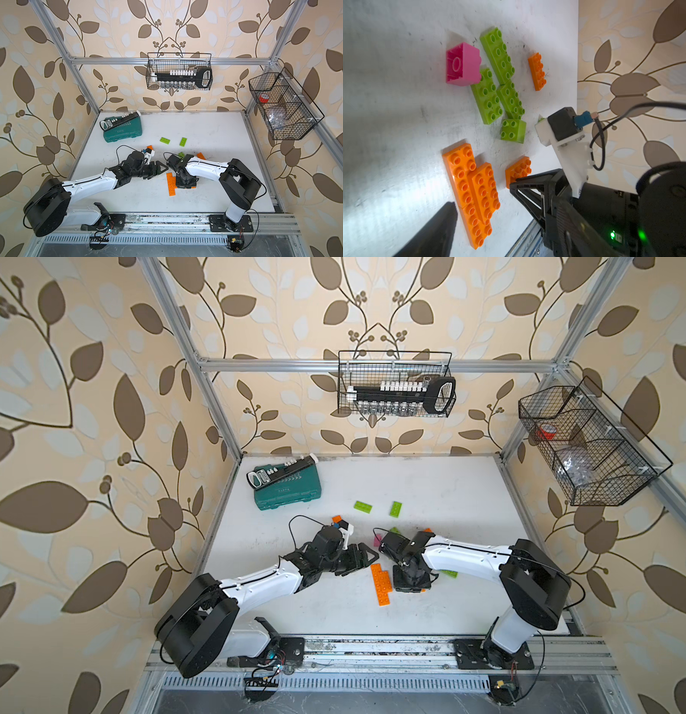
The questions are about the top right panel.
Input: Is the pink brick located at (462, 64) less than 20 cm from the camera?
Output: yes
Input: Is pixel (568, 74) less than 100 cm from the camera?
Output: yes
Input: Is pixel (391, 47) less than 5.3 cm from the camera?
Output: no
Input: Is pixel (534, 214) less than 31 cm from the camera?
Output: yes
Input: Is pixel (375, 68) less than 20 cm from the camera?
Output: yes
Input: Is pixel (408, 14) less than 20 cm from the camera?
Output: yes
